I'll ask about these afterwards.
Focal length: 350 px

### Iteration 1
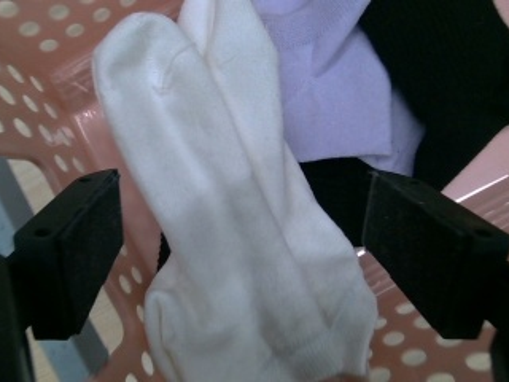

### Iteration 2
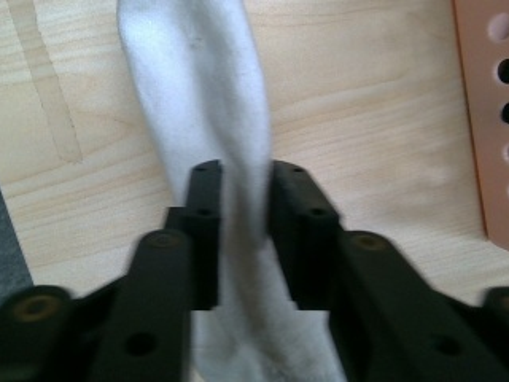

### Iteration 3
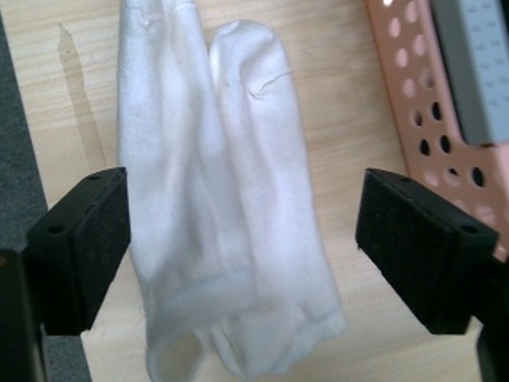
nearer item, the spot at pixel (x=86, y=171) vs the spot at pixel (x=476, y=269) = the spot at pixel (x=476, y=269)
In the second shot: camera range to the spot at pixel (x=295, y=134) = 14.7 centimeters
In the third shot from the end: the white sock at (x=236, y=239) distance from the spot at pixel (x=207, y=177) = 2.6 centimeters
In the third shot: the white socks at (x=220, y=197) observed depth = 17.4 centimeters
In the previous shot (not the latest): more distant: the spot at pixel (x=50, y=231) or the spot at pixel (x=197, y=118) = the spot at pixel (x=50, y=231)
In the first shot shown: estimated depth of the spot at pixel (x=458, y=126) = 17.3 centimeters
